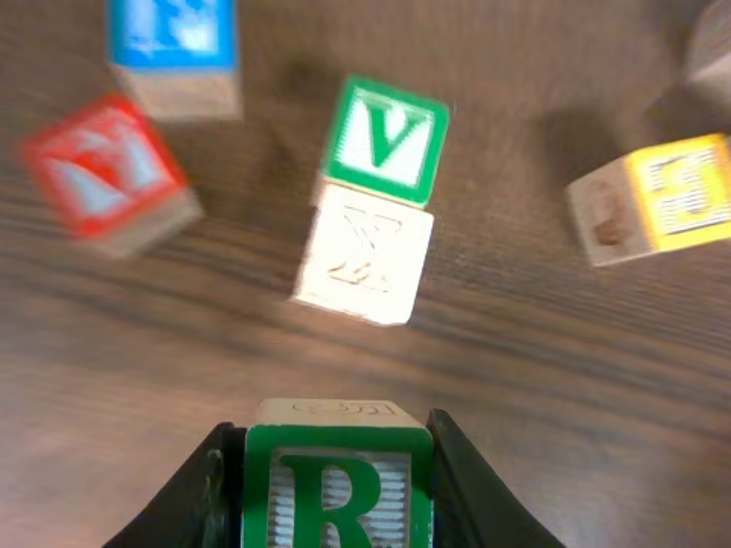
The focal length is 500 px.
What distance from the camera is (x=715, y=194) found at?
157mm

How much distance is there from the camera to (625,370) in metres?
0.176

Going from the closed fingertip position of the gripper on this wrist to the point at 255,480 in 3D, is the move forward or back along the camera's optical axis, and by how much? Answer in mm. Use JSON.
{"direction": "back", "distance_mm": 22}

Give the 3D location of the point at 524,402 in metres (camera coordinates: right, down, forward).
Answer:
(0.052, 0.042, 0.167)

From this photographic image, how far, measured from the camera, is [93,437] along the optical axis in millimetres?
140

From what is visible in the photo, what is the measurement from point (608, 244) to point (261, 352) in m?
0.117

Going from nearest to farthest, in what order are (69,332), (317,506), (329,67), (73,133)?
(317,506), (73,133), (69,332), (329,67)

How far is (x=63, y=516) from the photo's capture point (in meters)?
0.135

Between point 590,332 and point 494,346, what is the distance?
1.38 inches

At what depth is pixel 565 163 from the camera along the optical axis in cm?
18.4

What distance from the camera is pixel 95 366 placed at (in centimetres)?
14.3

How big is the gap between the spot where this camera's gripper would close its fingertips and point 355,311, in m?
0.045

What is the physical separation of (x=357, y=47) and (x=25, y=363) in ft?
0.495

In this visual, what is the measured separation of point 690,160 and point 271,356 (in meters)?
0.140

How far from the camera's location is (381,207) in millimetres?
136

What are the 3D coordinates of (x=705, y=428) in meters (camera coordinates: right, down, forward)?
(0.115, 0.053, 0.178)

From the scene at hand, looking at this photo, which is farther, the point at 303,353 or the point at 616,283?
the point at 616,283

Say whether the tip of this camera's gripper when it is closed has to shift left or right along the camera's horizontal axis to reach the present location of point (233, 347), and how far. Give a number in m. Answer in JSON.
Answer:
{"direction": "left", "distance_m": 0.032}

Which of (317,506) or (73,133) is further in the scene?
(73,133)

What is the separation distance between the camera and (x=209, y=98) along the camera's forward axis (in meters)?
0.147

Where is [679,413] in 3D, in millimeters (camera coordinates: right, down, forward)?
(106, 48, 177)

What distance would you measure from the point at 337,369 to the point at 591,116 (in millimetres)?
132

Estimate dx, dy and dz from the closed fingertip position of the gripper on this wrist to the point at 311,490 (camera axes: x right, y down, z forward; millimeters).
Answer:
(2, -2, -22)

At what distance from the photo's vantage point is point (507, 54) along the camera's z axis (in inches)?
7.38

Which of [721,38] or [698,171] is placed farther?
[721,38]

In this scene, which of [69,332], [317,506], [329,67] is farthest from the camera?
[329,67]

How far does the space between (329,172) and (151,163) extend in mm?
47
